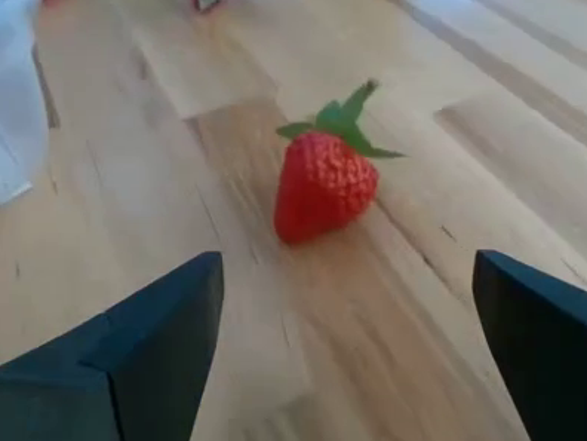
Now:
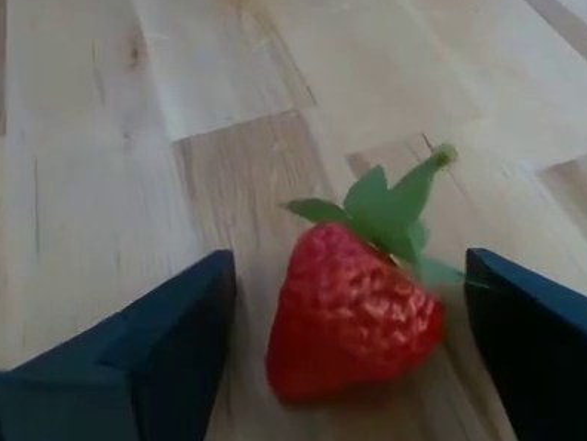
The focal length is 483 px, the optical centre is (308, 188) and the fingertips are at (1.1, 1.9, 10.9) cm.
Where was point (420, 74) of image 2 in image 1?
[348, 66]
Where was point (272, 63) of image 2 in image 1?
[243, 68]
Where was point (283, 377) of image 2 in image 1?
[286, 224]
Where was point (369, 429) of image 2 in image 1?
[343, 255]
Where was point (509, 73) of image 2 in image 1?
[406, 62]
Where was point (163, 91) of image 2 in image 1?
[169, 90]
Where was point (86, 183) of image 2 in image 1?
[128, 149]
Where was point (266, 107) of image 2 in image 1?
[245, 94]
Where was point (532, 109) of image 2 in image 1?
[423, 80]
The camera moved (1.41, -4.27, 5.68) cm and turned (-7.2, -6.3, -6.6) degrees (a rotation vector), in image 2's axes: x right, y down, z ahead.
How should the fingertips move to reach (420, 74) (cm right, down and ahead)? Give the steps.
In image 1: (348, 66)
Lens distortion: small
Without the rotation = (348, 66) rotated by (7.2, 6.3, 6.6) degrees = (423, 5)
Parallax in y = 5 - 74 = -69 px
Pixels from centre = 5 - 188 = -183 px
Depth = (focal length * move down - pixels from centre * move ahead) / parallax = (483 * (-4.27) - (-183) * 5.68) / (-69) = (-2062.41 - (-1039.44)) / (-69) = -1022.97 / (-69) = 14.8 cm
Right of the camera = (x - centre x) * depth / focal length = (420 - 308) * 14.8 / 483 = 3.4 cm
Down from the camera = (y - centre y) * depth / focal length = (74 - 188) * 14.8 / 483 = -3.5 cm
Offset = (right, down, depth) - fingertips = (3.4, -3.5, 14.8) - (1.1, 1.9, 10.9) = (2.3, -5.4, 3.9) cm
Would closing now pinch that exact spot? no
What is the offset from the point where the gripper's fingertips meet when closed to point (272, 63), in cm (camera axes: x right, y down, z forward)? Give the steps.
In image 1: (243, 68)
Lens distortion: small
Without the rotation = (243, 68) rotated by (7.2, 6.3, 6.6) degrees = (313, -2)
Parallax in y = -2 - 63 = -65 px
Pixels from centre = -2 - 188 = -190 px
Depth = (focal length * move down - pixels from centre * move ahead) / parallax = (483 * (-4.27) - (-190) * 5.68) / (-65) = (-2062.41 - (-1079.2)) / (-65) = -983.21 / (-65) = 15.1 cm
Right of the camera = (x - centre x) * depth / focal length = (272 - 308) * 15.1 / 483 = -1.1 cm
Down from the camera = (y - centre y) * depth / focal length = (63 - 188) * 15.1 / 483 = -3.9 cm
Offset = (right, down, depth) - fingertips = (-1.1, -3.9, 15.1) - (1.1, 1.9, 10.9) = (-2.2, -5.8, 4.2) cm
Would closing now pinch that exact spot? no
